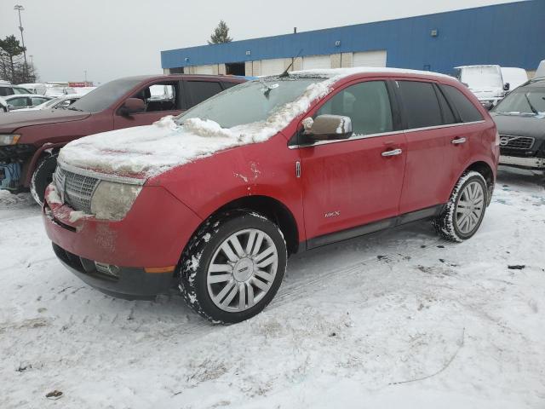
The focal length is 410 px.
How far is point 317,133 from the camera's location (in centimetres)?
286

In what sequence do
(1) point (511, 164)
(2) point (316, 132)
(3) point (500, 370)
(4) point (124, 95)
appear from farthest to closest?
1. (1) point (511, 164)
2. (4) point (124, 95)
3. (2) point (316, 132)
4. (3) point (500, 370)

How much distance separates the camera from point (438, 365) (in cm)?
236

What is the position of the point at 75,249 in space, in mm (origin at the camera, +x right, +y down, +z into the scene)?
(-1248, 283, 2611)

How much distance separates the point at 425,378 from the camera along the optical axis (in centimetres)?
225

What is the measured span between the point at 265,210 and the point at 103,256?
1.12m

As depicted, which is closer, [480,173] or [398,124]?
[398,124]

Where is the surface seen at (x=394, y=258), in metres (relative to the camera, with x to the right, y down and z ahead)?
(1.16, 0.52, 3.93)

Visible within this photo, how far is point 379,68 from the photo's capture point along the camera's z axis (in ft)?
12.1

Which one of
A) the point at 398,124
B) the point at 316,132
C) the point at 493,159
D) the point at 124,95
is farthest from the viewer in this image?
the point at 124,95

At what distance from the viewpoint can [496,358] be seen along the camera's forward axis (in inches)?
95.3

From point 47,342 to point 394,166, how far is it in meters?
2.87

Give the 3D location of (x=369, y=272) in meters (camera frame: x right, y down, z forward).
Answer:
(0.85, 0.59, 3.62)

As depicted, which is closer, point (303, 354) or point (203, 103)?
point (303, 354)

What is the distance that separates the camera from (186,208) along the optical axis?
2428 mm

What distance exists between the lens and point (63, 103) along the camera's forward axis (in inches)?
462

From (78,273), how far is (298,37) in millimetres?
33714

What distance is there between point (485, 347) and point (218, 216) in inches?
72.5

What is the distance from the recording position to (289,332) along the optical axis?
2689 millimetres

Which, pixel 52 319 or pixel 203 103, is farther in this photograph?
pixel 203 103

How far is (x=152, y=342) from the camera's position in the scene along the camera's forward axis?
8.63 ft

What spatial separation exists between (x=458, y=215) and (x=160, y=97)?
4414 millimetres

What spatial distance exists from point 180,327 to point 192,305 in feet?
0.92
